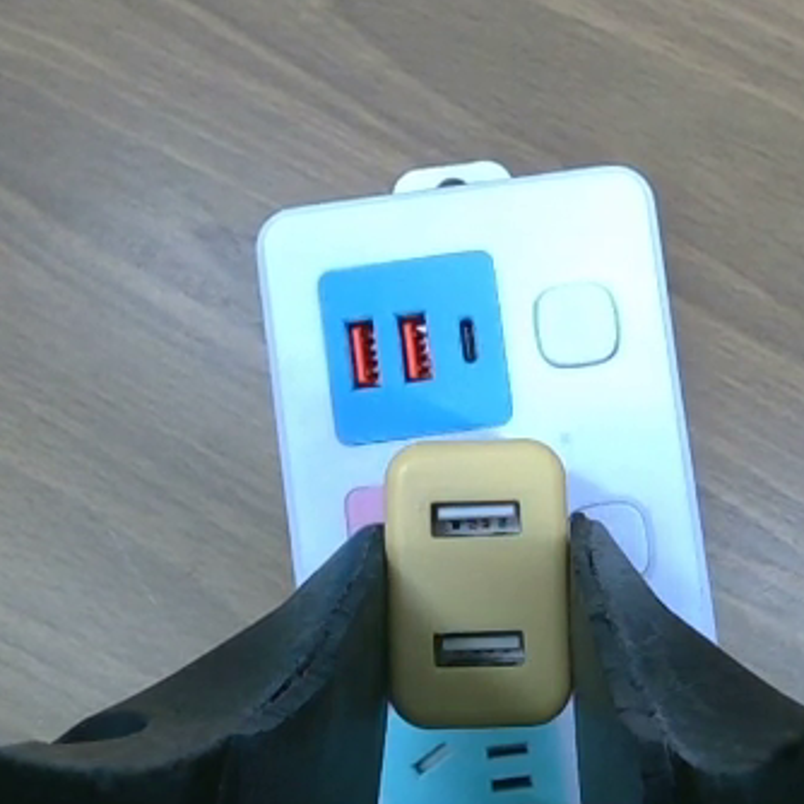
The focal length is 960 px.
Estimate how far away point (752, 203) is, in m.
0.215
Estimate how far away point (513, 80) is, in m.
0.216
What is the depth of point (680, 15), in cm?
21.7
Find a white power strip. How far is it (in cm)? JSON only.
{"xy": [530, 282], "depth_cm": 18.3}
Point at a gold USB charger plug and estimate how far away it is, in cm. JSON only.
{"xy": [473, 506], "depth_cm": 13.8}
